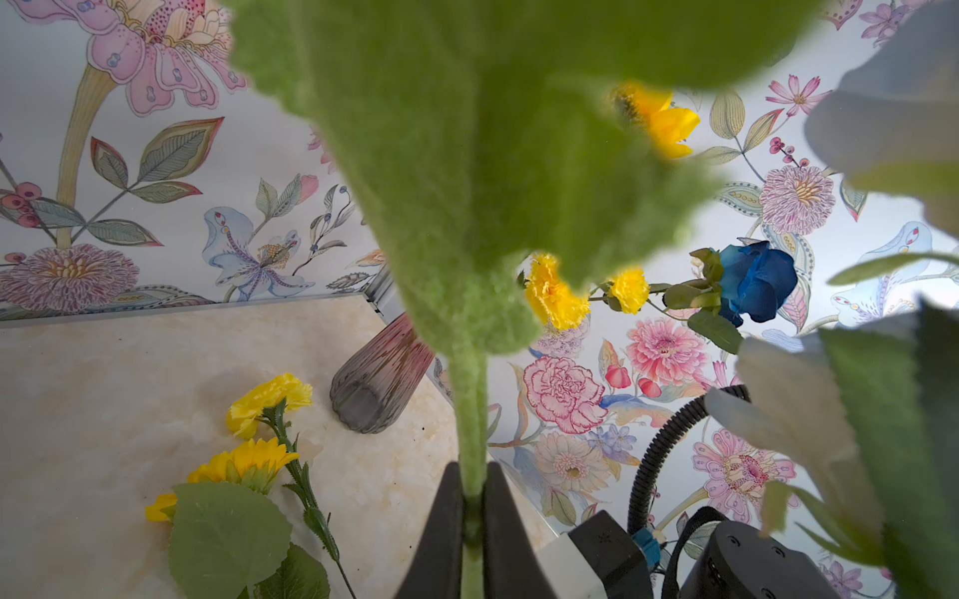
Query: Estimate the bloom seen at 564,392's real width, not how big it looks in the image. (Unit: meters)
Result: 0.131 metres
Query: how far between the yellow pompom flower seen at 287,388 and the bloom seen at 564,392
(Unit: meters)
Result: 0.481 metres
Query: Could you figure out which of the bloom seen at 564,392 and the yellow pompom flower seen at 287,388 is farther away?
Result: the bloom
